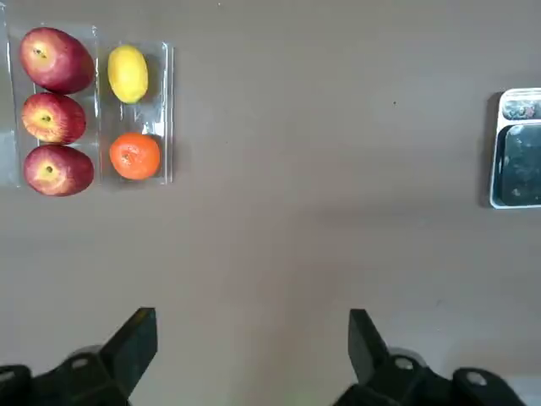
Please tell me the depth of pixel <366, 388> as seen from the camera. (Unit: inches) 3.2 inches.
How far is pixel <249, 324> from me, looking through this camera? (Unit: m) 0.642 meters.
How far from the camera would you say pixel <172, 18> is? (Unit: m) 0.525 meters.
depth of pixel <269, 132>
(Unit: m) 0.565 meters.
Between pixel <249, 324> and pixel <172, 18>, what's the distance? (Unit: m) 0.560 meters.
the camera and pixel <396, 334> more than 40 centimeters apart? Yes.
